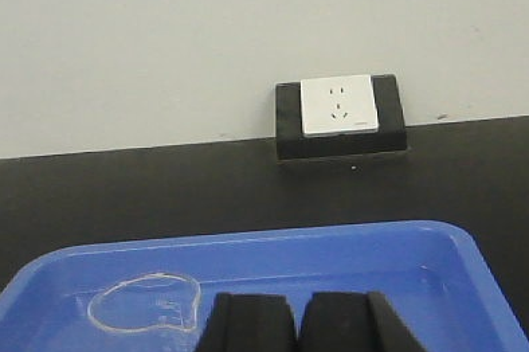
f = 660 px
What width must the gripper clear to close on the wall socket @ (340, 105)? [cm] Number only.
8.6
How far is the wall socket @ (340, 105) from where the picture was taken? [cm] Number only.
77.0
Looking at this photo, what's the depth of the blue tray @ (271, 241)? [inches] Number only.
19.7
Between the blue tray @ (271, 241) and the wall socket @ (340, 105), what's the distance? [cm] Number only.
30.6
